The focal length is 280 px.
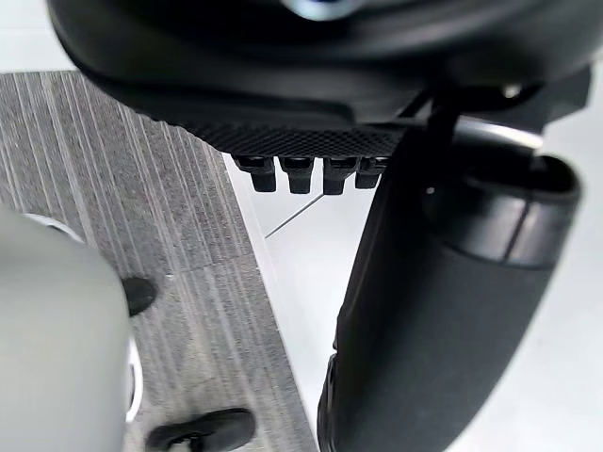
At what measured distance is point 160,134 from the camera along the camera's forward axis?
60.7 centimetres

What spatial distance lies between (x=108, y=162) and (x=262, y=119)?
2.143 ft

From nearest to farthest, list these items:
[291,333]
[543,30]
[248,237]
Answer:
[543,30], [291,333], [248,237]

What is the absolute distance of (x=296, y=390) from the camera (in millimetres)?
619

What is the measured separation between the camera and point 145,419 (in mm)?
505

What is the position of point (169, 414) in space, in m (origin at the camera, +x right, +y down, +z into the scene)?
(-0.270, 0.329, 0.521)

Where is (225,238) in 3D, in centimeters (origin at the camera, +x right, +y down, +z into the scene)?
(-19.5, 0.0, 61.9)

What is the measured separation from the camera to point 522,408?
7.98 inches

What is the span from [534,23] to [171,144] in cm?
69.0

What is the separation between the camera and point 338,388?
68 millimetres

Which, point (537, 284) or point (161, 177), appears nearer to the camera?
point (537, 284)

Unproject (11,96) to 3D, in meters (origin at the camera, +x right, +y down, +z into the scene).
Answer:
(-0.565, -0.265, 0.507)

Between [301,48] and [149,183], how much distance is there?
25.31 inches

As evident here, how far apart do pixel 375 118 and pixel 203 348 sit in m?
0.611

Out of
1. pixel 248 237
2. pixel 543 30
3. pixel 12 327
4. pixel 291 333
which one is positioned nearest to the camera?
pixel 543 30

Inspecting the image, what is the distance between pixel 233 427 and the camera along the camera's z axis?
0.530 metres

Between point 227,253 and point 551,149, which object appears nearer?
point 551,149

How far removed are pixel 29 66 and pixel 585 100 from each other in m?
0.779

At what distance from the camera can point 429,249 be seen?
4.5 centimetres

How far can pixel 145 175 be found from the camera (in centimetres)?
58.0

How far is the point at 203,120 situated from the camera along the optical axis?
0.060 metres

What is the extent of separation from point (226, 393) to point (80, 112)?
2.068 ft

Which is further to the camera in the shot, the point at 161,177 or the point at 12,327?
the point at 161,177
